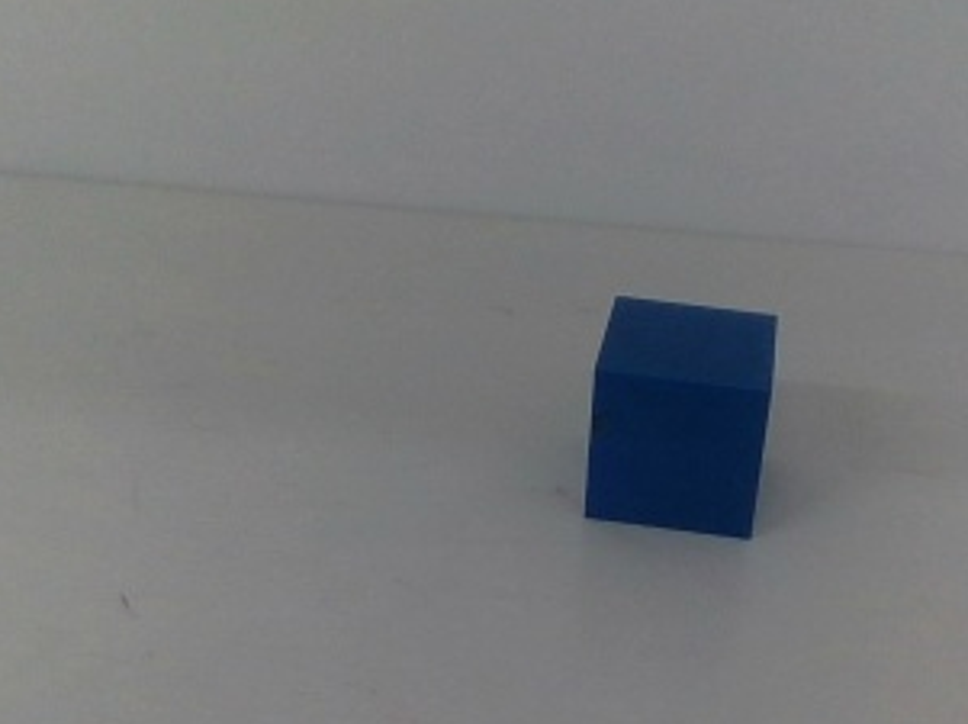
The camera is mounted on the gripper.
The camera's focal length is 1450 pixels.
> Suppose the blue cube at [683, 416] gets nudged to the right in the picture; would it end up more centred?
No.
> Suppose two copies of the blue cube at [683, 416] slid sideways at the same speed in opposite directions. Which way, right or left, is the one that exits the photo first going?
Right.
